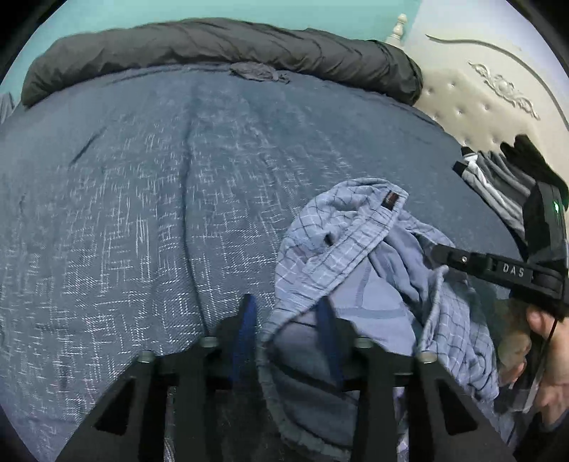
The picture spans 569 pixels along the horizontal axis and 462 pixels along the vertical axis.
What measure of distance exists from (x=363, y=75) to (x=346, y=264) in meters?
0.897

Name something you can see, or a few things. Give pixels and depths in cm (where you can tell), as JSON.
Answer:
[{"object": "checked shorts", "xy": [359, 256], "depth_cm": 15.0}, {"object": "grey duvet roll", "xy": [213, 46]}, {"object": "bed", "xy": [142, 213], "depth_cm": 14.3}]

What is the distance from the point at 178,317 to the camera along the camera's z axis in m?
0.114

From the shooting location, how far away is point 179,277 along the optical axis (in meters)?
0.127

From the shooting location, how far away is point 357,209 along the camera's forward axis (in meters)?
0.186

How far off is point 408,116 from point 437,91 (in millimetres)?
282

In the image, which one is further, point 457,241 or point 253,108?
point 253,108

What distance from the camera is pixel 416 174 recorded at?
32.9 centimetres

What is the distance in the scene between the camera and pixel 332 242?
16.1 centimetres

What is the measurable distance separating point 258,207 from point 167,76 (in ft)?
1.665

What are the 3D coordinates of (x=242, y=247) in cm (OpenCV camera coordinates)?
(-3.0, 0.2, 15.3)

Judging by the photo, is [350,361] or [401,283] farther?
[401,283]

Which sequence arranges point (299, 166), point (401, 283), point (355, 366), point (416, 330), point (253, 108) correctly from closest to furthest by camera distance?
point (355, 366), point (416, 330), point (401, 283), point (299, 166), point (253, 108)

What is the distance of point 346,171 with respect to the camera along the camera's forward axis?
0.256 m

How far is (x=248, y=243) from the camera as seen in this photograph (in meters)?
0.156

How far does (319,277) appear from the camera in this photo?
14.0 cm

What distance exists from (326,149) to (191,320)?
263mm

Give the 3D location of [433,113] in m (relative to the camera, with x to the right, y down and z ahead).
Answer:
(0.659, -0.582, 0.694)
